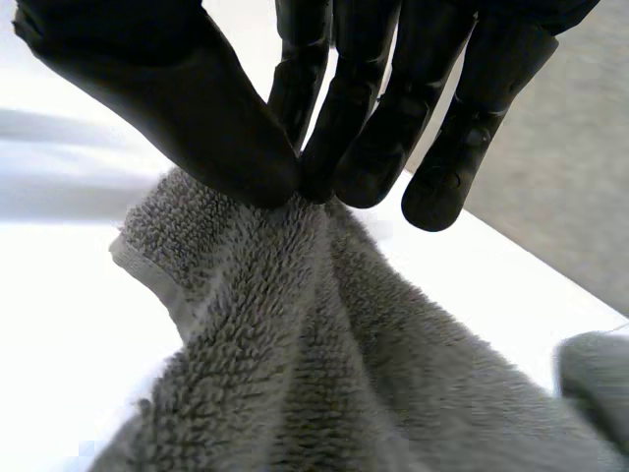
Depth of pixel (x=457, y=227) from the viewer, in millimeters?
656 mm
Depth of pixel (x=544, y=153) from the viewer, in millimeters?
623 mm
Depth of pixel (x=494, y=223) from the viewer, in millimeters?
688 mm
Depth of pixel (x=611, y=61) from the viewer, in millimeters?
551 mm
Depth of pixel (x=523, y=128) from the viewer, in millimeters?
647 mm
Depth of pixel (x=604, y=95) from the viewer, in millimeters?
558 mm
